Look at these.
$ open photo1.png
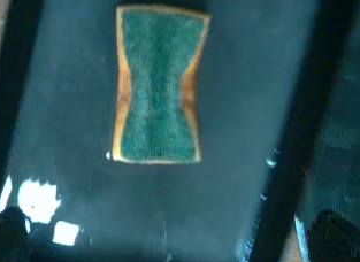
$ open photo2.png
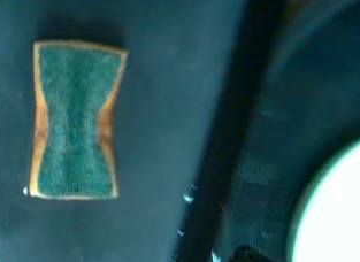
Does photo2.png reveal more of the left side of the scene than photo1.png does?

No.

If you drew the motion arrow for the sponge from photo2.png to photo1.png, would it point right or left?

Right.

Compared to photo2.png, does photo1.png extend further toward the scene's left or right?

Left.

